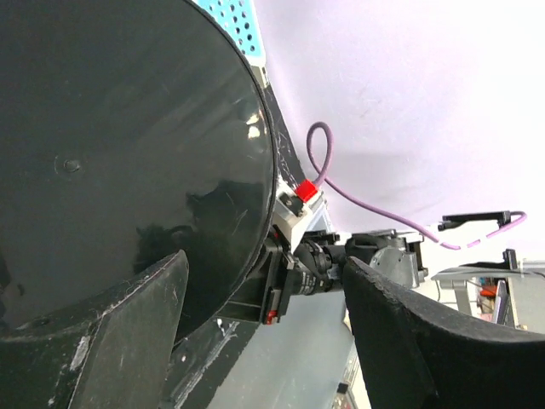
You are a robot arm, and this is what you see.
Operator: what is distance of the spot at pixel (404, 35) to the camera
Robot: around 68.3 cm
Operator: Camera distance of the spot at pixel (368, 176)?
Robot: around 87.5 cm
Operator: Pick the farther one: the spot at pixel (200, 122) or the spot at pixel (441, 323).
Robot: the spot at pixel (200, 122)
